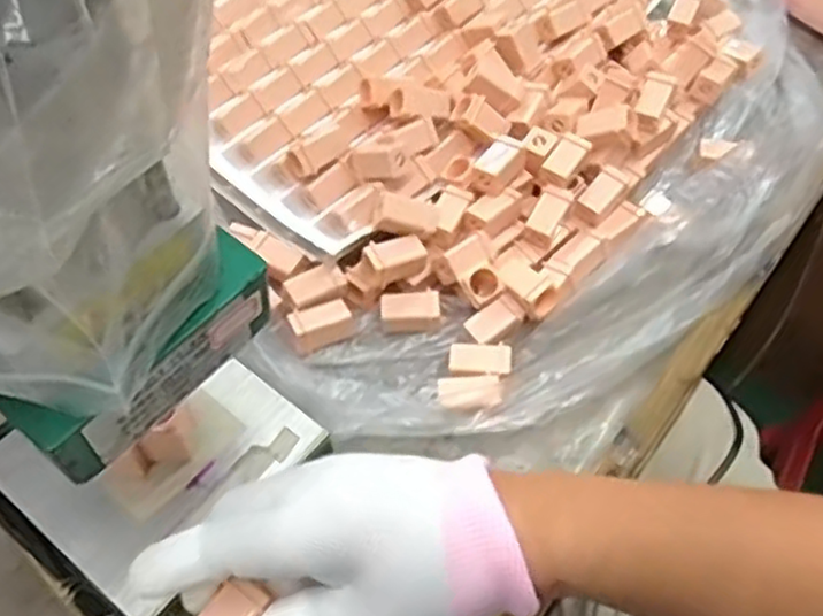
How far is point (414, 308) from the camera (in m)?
0.477
